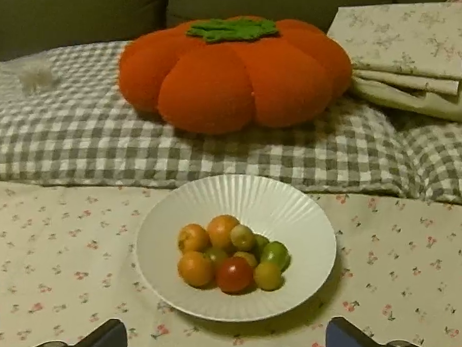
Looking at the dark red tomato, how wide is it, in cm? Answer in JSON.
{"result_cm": 3.7}

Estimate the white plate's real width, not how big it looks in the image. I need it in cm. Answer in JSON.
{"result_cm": 20.9}

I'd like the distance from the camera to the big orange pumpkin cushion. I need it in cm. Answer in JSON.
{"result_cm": 46.3}

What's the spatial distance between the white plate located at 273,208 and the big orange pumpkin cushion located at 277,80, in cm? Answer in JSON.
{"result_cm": 16.6}

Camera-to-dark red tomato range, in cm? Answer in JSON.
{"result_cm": 36.7}

